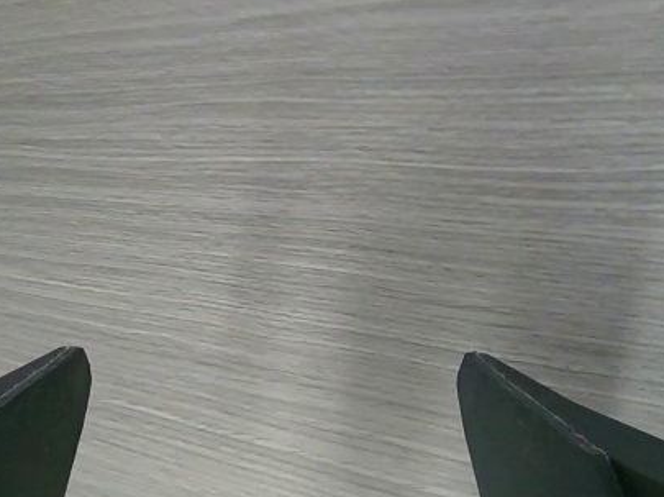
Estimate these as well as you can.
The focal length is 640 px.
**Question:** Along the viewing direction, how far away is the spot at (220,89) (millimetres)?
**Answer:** About 295 millimetres.

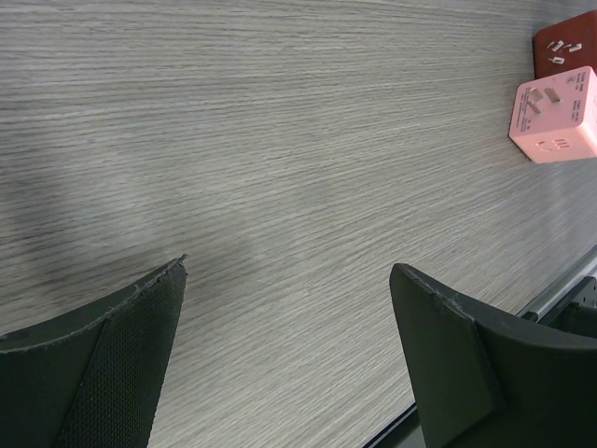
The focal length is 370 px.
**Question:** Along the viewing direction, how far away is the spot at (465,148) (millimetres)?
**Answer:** About 304 millimetres.

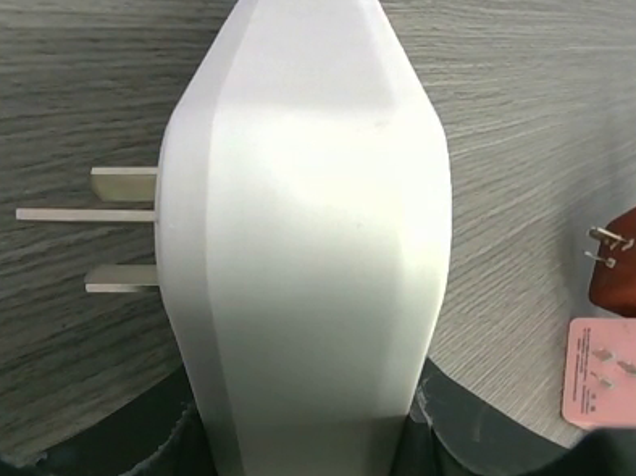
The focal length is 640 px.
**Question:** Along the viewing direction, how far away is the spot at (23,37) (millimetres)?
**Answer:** About 133 millimetres.

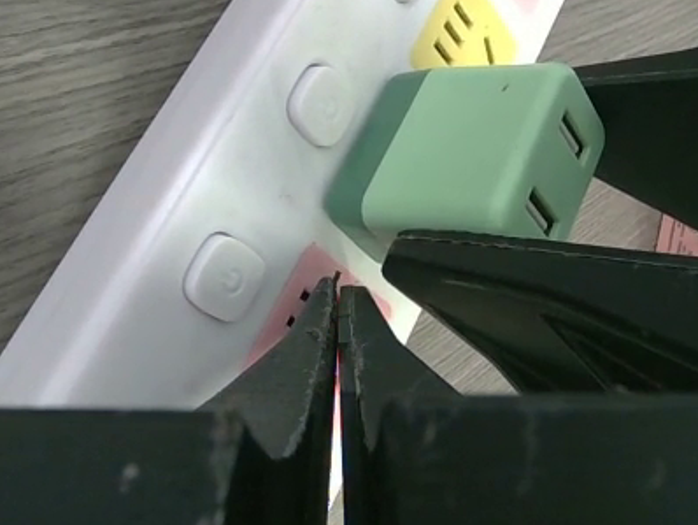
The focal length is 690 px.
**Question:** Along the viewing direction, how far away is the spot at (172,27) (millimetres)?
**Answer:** About 152 millimetres.

